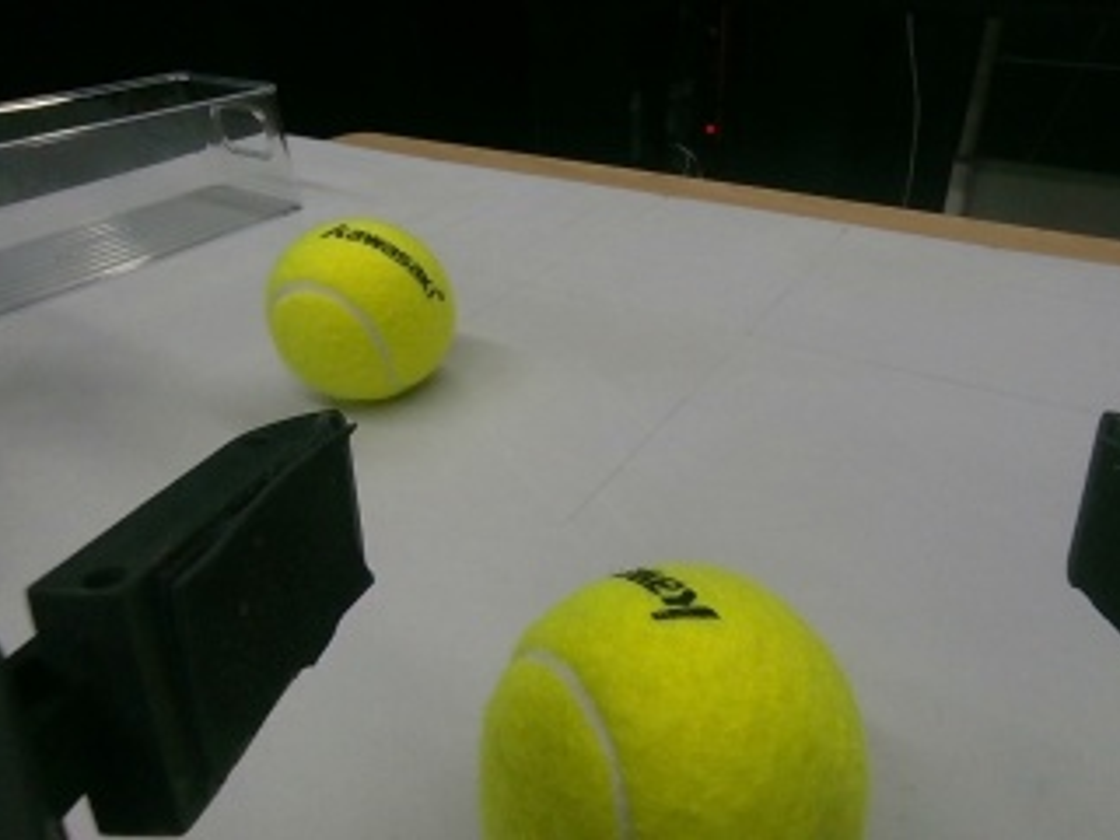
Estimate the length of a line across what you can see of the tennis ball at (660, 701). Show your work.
Actual size ≈ 5.8 cm
Opposite edges: (488, 701), (855, 701)
Apparent size = 855 − 488 = 367 px
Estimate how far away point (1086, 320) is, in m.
0.34
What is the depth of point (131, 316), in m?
0.35
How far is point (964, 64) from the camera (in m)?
1.45
